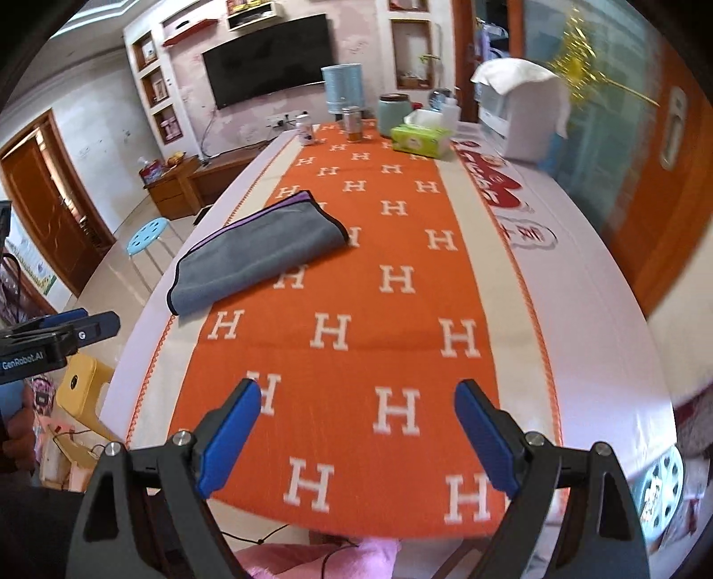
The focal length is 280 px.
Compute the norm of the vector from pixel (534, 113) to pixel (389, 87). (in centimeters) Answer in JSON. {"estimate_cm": 166.6}
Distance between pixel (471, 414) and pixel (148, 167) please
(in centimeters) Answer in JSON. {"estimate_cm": 283.3}
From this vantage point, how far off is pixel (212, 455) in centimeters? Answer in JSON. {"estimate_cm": 6.5}
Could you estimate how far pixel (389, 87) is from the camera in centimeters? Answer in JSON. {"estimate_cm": 158.3}
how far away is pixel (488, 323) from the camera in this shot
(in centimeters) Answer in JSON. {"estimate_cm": 29.8}
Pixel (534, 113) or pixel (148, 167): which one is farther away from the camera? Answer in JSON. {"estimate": "pixel (148, 167)"}
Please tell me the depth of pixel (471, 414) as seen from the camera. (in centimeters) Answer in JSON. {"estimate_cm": 9.3}
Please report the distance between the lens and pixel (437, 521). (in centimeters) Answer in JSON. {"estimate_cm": 17.8}
